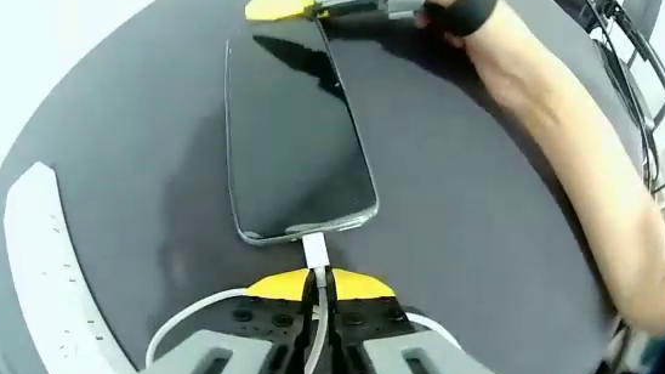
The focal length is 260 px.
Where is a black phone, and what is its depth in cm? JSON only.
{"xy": [301, 179], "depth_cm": 14.7}
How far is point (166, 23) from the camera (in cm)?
23.7
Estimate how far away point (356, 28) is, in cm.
20.6
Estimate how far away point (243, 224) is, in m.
0.138
